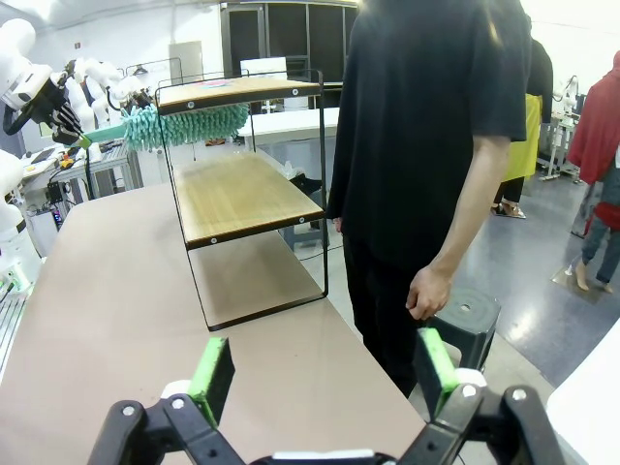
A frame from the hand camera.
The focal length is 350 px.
- depth to the duster @ 189,125 (millimeters): 689
- pixel 211,247 z distance from camera (millimeters): 746
- measured depth of pixel 491,425 (millimeters): 84
- 3D distance between the duster @ 189,125 and pixel 491,425 (millimeters): 746
- measured depth of pixel 141,356 (millimeters): 470
- pixel 130,35 camera distance (millimeters): 5091
